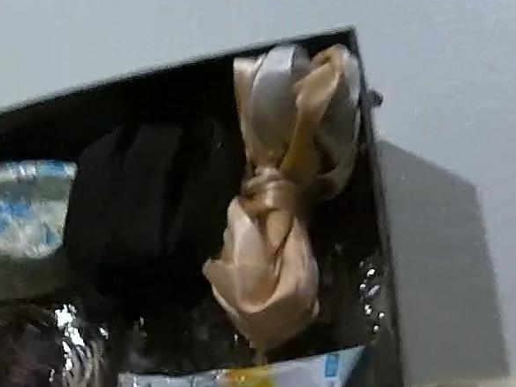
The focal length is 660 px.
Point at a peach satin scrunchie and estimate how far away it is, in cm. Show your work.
Location: (296, 104)
Endpoints: (259, 350), (303, 52)
Size in the image = √((303 - 259)² + (350 - 52)²) = 301 px
Real size ≈ 9.7 cm
Distance from the camera = focal length × real size / size in the image = 660 × 9.7 / 301 = 21.3 cm
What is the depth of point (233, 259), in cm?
20.3
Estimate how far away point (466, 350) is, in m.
0.222
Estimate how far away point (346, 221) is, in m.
0.227
